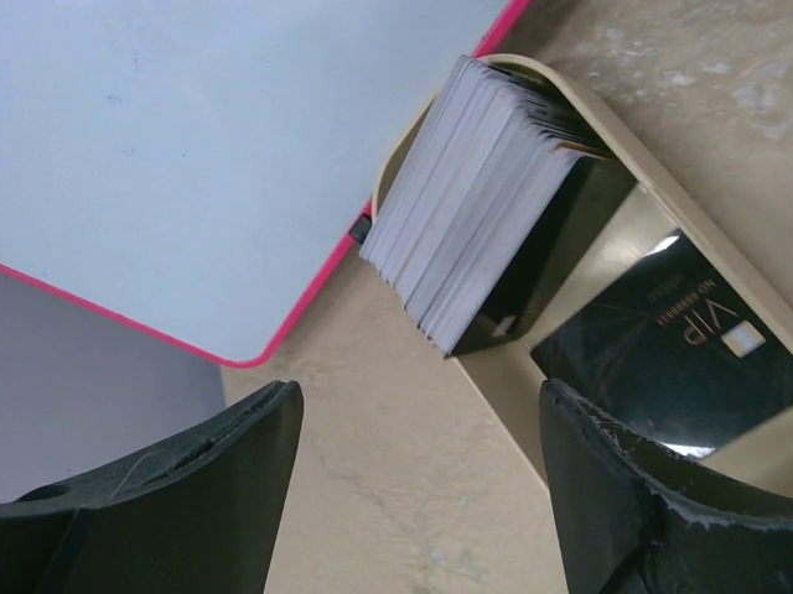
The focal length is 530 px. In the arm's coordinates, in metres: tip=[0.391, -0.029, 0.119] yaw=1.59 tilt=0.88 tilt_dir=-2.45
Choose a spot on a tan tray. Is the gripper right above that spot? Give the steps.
Tan tray: pixel (791, 457)
Spot straight below the gripper: (563, 329)
Error right in the picture: about 0.086 m
Error up in the picture: about -0.036 m
Picture right, in the arm's axes = (cos(yaw), sin(yaw)) = (cos(1.59), sin(1.59)) = (-0.019, 1.000)
Picture up, in the arm's axes = (-sin(yaw), cos(yaw)) = (-1.000, -0.019)
Move = error right * picture right + error up * picture up = 0.086 * (-0.019, 1.000) + (-0.036) * (-1.000, -0.019) = (0.034, 0.087) m
Goal = tip + move = (0.391, -0.029) + (0.034, 0.087) = (0.425, 0.058) m
Length of the move = sqrt(0.034^2 + 0.087^2) = 0.093 m
Lined up (within 0.02 m)? 0.093 >= 0.02, so no
